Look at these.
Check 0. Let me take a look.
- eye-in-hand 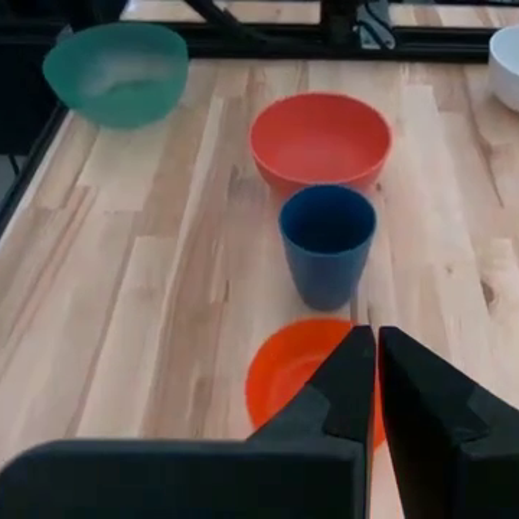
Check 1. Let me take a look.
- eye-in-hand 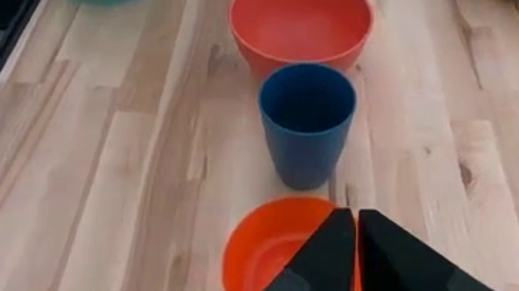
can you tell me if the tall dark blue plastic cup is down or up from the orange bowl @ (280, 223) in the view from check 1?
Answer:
Up.
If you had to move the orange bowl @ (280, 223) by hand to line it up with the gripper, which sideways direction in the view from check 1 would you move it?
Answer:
Right.
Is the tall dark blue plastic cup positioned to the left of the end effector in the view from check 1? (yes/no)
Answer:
Yes.
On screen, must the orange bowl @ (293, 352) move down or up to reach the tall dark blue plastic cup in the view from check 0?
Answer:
Up.
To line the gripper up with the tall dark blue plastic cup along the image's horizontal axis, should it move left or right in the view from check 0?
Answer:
Left.
